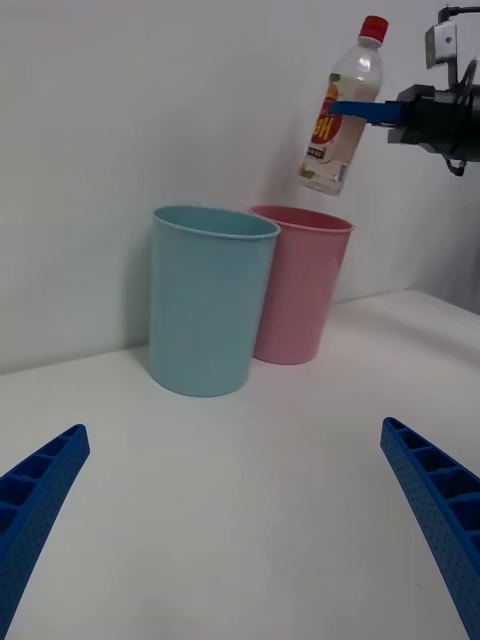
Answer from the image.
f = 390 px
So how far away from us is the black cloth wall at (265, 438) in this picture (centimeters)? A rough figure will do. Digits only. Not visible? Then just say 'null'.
null
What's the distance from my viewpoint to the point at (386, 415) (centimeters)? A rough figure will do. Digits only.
50
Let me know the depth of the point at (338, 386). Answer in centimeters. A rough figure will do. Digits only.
55
